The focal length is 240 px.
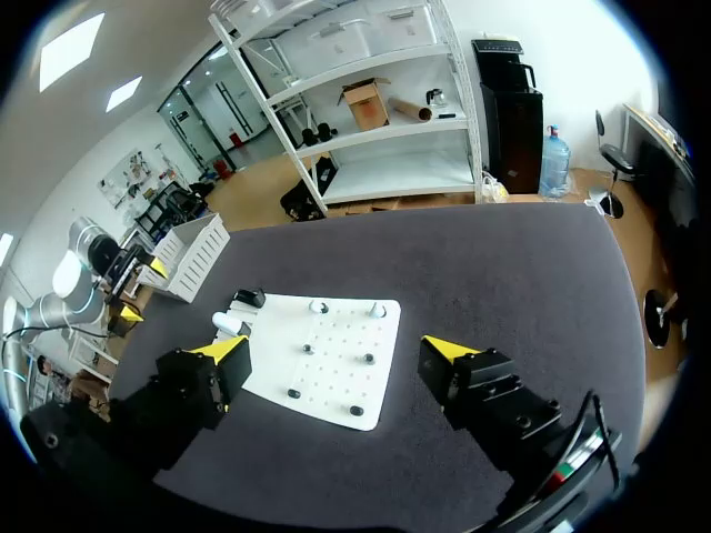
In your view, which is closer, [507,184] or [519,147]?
[519,147]

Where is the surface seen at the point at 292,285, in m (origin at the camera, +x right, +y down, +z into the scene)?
(-0.081, 0.044, 0.379)

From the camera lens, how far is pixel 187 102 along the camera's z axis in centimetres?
298.7

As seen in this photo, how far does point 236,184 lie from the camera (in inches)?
134.50

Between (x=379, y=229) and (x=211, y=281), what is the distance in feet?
1.29

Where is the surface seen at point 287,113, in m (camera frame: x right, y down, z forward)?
(-0.802, -2.137, 2.910)

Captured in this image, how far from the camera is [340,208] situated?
1.74 m

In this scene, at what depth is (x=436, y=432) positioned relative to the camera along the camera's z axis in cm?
17.1

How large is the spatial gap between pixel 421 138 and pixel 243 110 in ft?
10.26

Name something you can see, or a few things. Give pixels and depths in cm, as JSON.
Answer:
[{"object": "board", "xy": [333, 384], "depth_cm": 24.1}, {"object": "box", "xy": [190, 257], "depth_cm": 46.5}]

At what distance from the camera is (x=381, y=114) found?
112.6 cm

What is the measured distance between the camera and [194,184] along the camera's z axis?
3798 mm

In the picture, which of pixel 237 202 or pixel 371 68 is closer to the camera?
pixel 371 68

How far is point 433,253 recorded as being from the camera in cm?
31.5

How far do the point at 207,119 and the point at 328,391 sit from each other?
484.1cm

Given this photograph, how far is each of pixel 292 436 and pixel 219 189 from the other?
14.424 feet

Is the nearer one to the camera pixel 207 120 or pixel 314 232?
pixel 314 232

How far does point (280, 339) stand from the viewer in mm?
309
